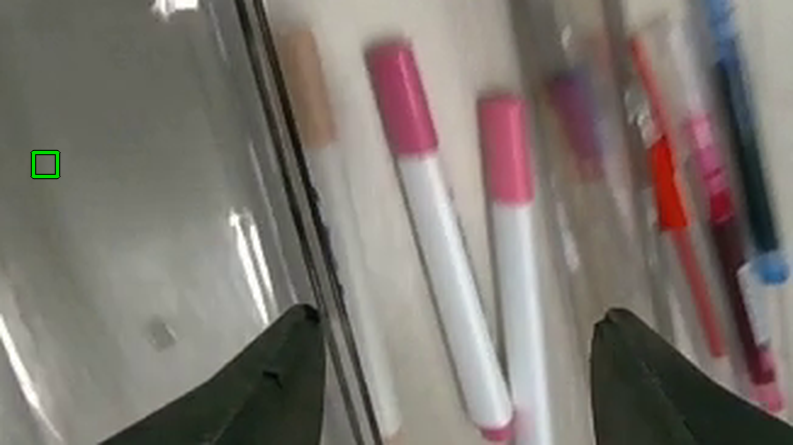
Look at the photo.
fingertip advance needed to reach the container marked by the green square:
3.3 inches.
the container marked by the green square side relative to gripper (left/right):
Left.
